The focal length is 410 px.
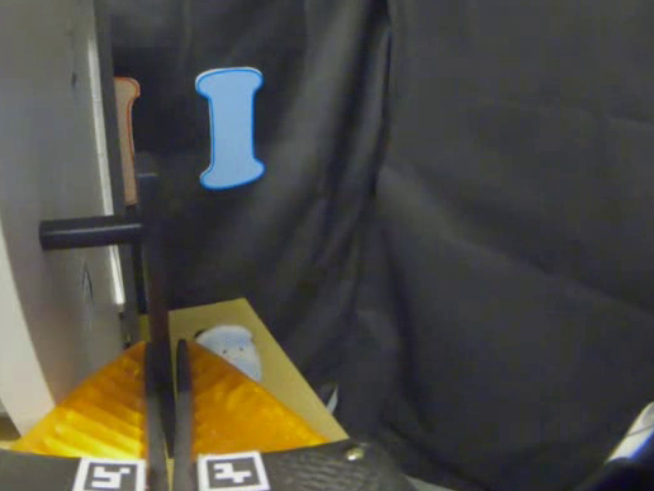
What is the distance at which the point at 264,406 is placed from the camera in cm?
10.5

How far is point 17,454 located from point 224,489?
43 mm

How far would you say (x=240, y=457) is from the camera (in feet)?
0.25

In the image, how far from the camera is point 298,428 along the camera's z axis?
97mm

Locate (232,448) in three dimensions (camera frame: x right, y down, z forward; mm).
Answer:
(-16, 54, 85)

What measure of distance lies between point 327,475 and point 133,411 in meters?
0.05

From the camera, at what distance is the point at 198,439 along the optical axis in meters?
0.09

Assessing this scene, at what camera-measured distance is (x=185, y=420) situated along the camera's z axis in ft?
0.31

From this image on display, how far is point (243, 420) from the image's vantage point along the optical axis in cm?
9.7

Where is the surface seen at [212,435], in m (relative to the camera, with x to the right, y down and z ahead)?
(-0.022, 0.053, 0.089)

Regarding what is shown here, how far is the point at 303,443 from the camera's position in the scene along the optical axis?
0.09 meters

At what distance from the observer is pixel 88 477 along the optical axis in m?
0.06

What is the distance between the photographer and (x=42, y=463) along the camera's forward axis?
5.9cm

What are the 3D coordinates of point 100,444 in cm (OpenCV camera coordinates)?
(-4.5, 5.5, 7.6)
